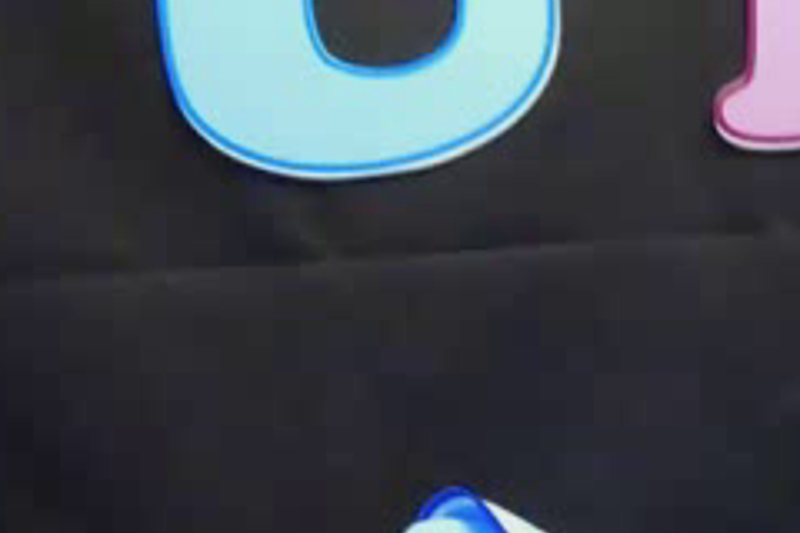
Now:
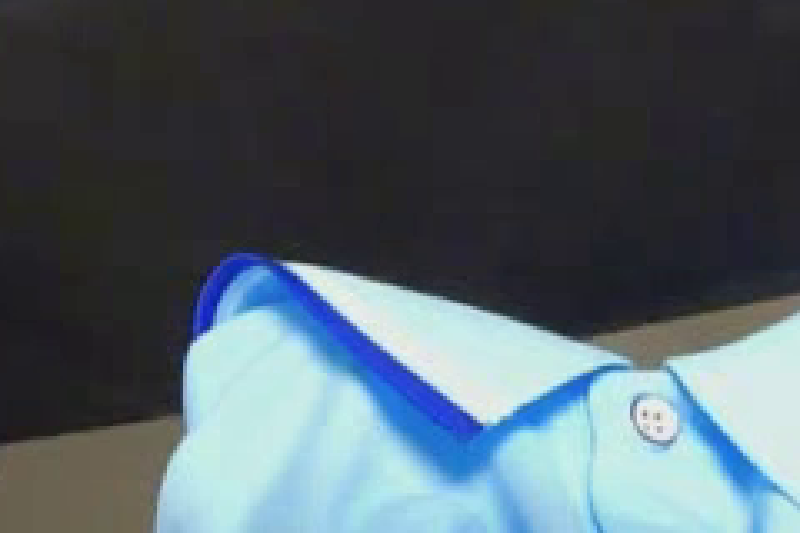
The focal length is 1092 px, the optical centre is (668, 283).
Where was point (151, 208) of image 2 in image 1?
[247, 467]
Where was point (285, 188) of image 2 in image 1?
[359, 472]
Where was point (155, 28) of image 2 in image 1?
[284, 320]
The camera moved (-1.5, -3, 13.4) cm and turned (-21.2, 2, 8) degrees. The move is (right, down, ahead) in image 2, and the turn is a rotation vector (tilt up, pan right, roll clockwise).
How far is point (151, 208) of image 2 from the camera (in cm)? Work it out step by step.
Match in image 1: (247, 467)
Lens distortion: too large to triangulate
Estimated depth ≈ 62.5 cm
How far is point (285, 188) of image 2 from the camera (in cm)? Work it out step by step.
Match in image 1: (359, 472)
Lens distortion: too large to triangulate
Estimated depth ≈ 63.8 cm
